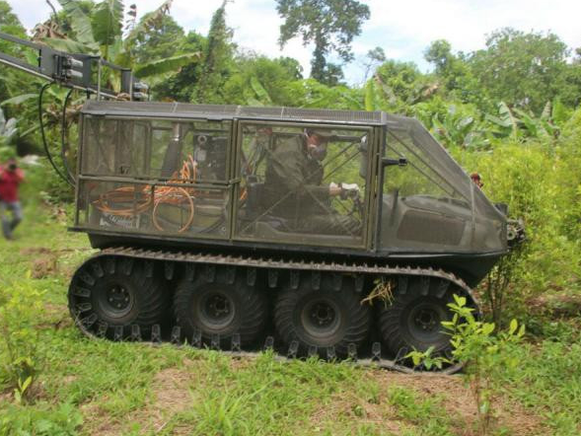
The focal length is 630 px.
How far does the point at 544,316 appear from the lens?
7368 millimetres

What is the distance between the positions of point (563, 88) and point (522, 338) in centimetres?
2774

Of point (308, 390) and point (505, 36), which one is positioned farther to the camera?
point (505, 36)

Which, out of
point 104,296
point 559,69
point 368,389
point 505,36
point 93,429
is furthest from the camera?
point 505,36

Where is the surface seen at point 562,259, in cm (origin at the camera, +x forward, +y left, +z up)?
(632, -274, -42)

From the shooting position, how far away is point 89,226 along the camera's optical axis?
576 cm

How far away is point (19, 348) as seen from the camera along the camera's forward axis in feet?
15.6

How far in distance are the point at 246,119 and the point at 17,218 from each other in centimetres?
491

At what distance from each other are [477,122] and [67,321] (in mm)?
12947

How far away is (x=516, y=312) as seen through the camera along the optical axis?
6836 millimetres

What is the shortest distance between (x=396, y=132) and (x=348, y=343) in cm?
199

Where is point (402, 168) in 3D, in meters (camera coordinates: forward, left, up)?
(5.55, -0.99, 0.44)

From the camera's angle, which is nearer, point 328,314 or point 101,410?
point 101,410

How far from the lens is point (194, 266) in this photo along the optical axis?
6.05 meters

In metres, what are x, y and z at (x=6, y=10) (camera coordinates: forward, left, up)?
(1.69, 0.76, 0.55)

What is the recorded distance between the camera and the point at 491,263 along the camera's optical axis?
574cm

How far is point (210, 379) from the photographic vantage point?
5268mm

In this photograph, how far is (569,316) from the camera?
744 centimetres

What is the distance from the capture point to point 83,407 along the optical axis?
15.4 feet

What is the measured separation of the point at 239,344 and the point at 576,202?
10.8 feet

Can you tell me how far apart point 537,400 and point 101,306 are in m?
4.03

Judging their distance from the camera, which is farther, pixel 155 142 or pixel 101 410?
pixel 155 142

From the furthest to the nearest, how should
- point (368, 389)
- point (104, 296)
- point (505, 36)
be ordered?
point (505, 36)
point (104, 296)
point (368, 389)
